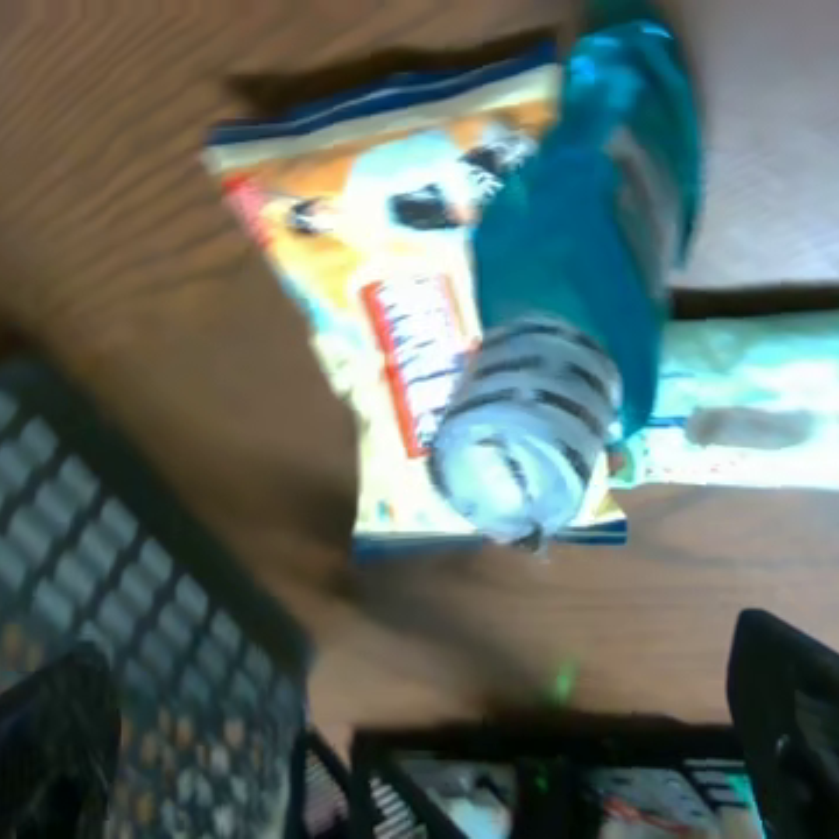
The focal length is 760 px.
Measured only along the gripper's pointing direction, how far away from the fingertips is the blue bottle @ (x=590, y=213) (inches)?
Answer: 3.8 in.
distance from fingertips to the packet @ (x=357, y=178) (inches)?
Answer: 8.5 in.
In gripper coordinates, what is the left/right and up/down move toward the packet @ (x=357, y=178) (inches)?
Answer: Left by 0.7 in; up by 1.4 in.
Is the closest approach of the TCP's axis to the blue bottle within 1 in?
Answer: No.
